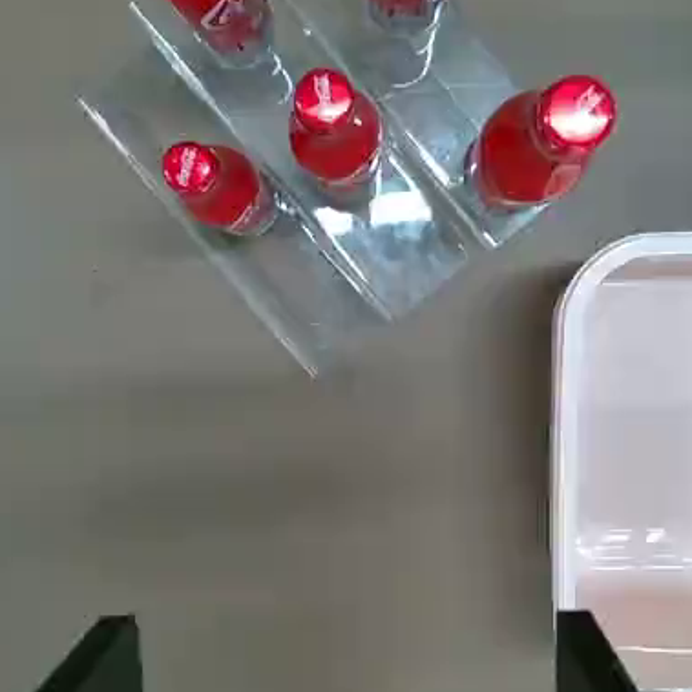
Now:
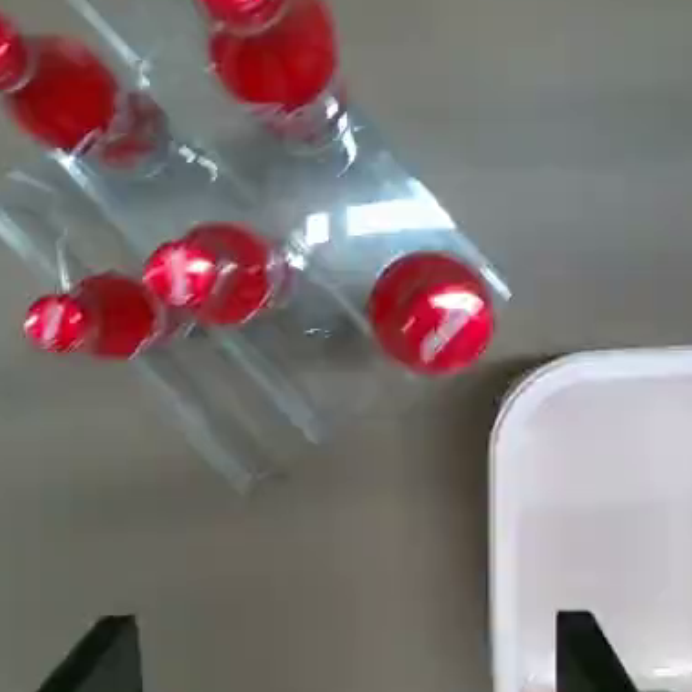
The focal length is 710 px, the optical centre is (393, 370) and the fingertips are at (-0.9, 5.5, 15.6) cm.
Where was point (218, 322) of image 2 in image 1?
[321, 181]
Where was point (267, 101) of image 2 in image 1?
out of view
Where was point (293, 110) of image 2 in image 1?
out of view
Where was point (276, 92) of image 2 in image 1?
out of view
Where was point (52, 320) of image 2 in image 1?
[187, 165]
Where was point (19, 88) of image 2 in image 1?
out of view
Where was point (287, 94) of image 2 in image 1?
out of view
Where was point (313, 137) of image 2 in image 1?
[419, 13]
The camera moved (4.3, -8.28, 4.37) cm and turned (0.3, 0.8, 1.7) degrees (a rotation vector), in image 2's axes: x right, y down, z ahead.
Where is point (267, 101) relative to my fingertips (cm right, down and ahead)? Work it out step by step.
In image 1: out of view, so can't triangulate
Depth by eye ~ 27.7 cm
Right of the camera = (x - centre x) * depth / focal length = (267 - 393) * 27.7 / 710 = -4.9 cm
Down from the camera = (y - centre y) * depth / focal length = (101 - 370) * 27.7 / 710 = -10.5 cm
From the fingertips = (right, down, depth) - fingertips = (-4.9, -10.5, 27.7) - (-0.9, 5.5, 15.6) = (-4.0, -16.0, 12.1) cm
Between the fingers? no
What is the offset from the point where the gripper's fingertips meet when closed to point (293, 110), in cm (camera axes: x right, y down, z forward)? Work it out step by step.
In image 1: out of view, so can't triangulate
Depth by eye ~ 28.5 cm
Right of the camera = (x - centre x) * depth / focal length = (293 - 393) * 28.5 / 710 = -4.0 cm
Down from the camera = (y - centre y) * depth / focal length = (110 - 370) * 28.5 / 710 = -10.4 cm
From the fingertips = (right, down, depth) - fingertips = (-4.0, -10.4, 28.5) - (-0.9, 5.5, 15.6) = (-3.1, -15.9, 12.9) cm
Between the fingers? no
